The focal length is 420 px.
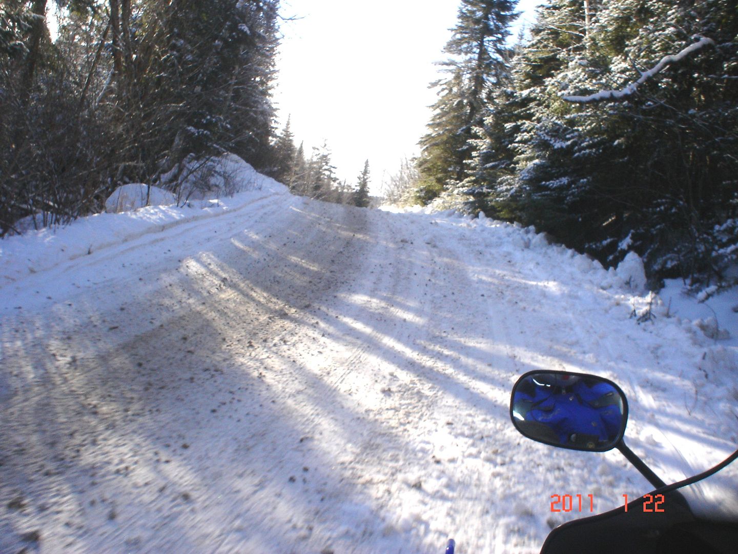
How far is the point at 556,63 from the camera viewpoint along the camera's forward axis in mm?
11328

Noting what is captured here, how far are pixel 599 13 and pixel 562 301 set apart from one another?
225 inches

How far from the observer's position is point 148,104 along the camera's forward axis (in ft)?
30.4

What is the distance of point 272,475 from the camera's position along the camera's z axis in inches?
101

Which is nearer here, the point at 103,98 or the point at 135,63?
the point at 103,98

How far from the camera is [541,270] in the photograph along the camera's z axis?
762cm

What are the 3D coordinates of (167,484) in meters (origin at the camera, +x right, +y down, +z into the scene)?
(-1.11, 1.14, 2.34)

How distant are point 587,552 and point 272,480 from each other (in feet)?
6.02

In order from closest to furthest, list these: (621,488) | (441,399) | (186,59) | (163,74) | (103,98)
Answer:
(621,488) < (441,399) < (103,98) < (163,74) < (186,59)

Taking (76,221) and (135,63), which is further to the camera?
(135,63)

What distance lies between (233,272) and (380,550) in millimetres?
4844

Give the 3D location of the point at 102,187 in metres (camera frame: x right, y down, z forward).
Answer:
(-4.77, -1.60, 7.59)

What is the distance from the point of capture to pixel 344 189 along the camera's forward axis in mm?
53344

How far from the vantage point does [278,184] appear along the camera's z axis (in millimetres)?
20562

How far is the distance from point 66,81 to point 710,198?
408 inches

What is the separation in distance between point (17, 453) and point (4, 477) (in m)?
0.21

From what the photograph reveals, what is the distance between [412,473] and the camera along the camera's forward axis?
273 centimetres

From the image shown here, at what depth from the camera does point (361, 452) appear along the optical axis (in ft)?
9.50

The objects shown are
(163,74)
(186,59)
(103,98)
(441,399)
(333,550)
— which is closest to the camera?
(333,550)

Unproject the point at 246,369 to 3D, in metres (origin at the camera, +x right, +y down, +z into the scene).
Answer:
(-1.10, 0.83, 3.81)

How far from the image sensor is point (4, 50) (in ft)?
22.2

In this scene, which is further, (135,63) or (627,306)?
(135,63)

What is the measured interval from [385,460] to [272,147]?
90.1 feet
